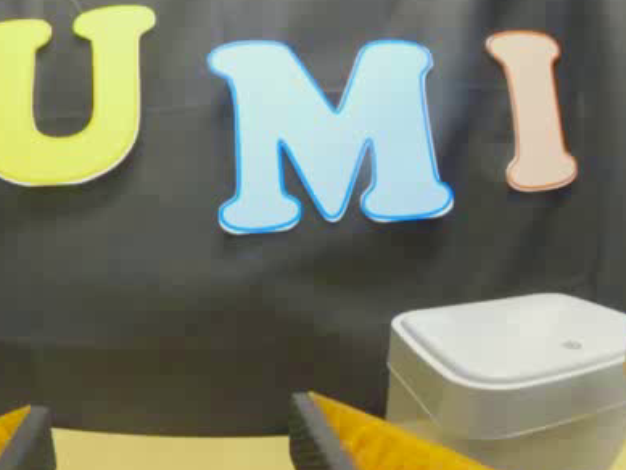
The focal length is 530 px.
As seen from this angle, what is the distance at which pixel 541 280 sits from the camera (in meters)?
0.94

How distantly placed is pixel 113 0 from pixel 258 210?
1.576 ft

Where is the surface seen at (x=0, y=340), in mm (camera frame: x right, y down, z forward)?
(-504, 217, 730)

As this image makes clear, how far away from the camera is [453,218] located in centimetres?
88.4

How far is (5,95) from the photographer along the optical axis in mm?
697

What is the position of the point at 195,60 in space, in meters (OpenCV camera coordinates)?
(-0.182, -0.323, 0.778)

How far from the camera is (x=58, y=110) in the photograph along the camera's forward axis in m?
0.73

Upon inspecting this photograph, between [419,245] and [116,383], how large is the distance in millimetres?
567

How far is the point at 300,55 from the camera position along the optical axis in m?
0.82

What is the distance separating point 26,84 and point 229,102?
34.1 cm

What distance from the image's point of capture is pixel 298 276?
0.82 meters

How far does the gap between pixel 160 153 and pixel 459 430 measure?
24.63 inches

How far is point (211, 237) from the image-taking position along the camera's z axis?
798 mm

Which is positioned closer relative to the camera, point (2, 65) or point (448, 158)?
point (2, 65)

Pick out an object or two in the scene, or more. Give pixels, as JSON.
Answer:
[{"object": "bin", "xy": [522, 380]}]

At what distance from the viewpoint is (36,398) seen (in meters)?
0.76
